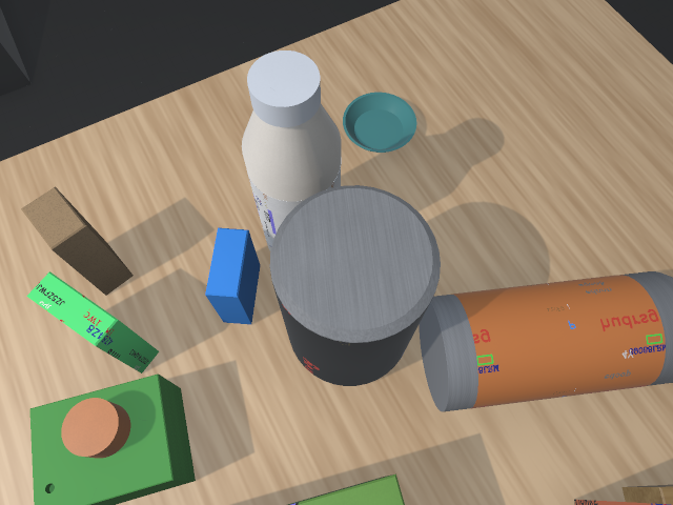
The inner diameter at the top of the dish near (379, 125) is 1.9 in.
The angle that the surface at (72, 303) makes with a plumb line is 90 degrees.
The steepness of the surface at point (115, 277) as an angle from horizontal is 90 degrees.
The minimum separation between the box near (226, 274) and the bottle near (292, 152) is 0.4 in.
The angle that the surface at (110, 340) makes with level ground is 90 degrees.
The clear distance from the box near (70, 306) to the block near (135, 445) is 0.6 in.
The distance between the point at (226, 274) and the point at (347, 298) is 3.6 in.
